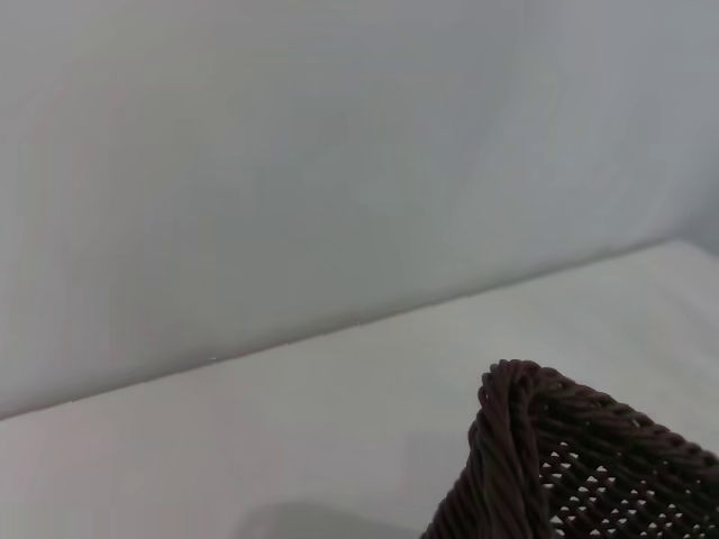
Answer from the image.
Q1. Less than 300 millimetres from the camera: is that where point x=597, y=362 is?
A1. no

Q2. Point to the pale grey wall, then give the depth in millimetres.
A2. x=337, y=170, 402 millimetres

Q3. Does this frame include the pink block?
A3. no

